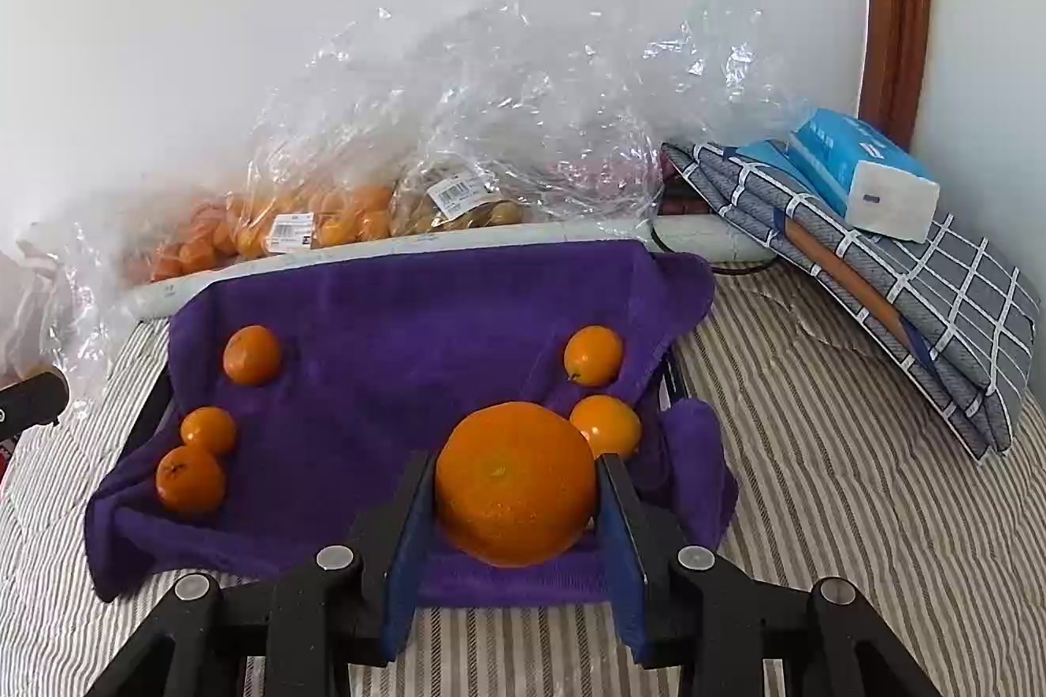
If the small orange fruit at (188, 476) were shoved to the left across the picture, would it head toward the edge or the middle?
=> the edge
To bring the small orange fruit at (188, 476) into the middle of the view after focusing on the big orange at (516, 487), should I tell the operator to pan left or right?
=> left
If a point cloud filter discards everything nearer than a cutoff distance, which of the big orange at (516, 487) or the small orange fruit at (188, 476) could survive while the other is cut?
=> the small orange fruit
